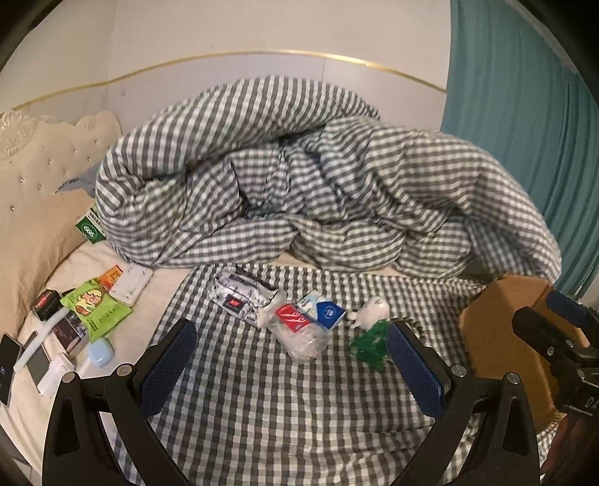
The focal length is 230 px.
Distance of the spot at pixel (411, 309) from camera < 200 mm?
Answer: no
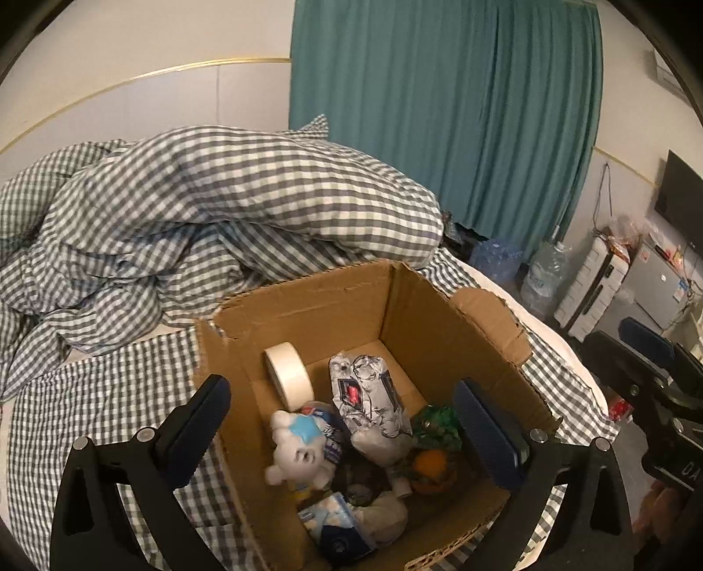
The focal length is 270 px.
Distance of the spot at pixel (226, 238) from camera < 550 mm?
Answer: yes
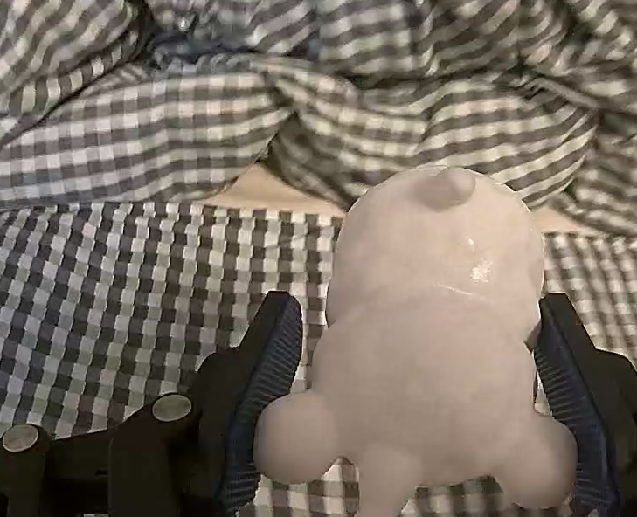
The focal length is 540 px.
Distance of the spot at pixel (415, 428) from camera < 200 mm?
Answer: yes
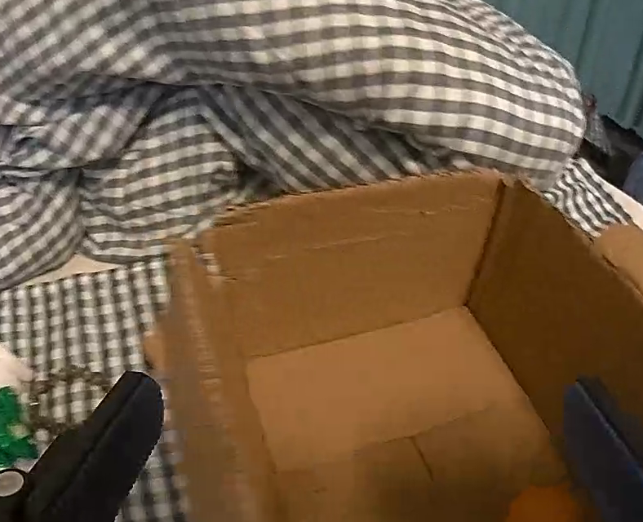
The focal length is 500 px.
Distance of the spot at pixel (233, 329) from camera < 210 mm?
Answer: no
